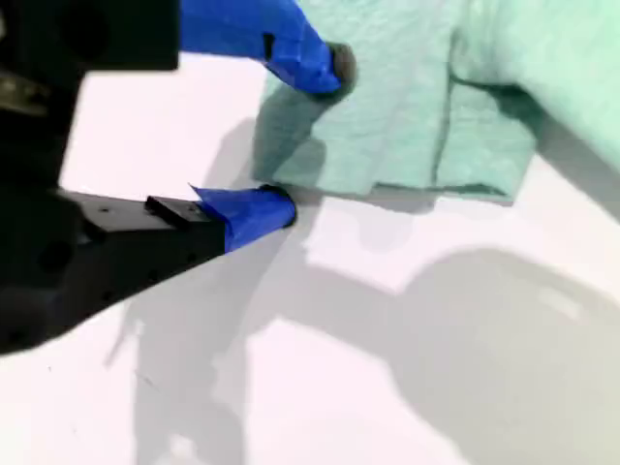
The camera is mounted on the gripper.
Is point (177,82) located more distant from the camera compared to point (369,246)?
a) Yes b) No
a) Yes
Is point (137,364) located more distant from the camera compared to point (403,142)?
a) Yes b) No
a) Yes
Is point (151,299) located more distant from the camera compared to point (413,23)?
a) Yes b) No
a) Yes
